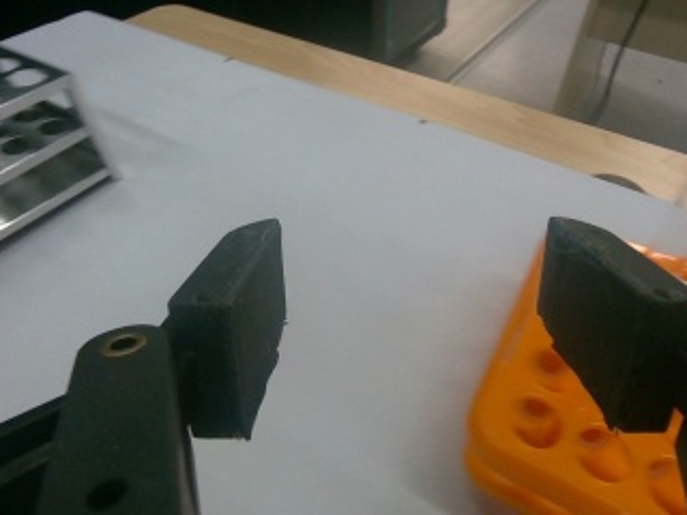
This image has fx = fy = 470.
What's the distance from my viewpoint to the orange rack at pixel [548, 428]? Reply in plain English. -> The orange rack at pixel [548, 428] has a depth from the camera of 15.2 centimetres.
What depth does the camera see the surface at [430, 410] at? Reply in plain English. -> The distance between the lens and the surface at [430, 410] is 20.6 centimetres.
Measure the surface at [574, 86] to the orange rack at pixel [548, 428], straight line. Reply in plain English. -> The surface at [574, 86] and the orange rack at pixel [548, 428] are 149.8 centimetres apart.
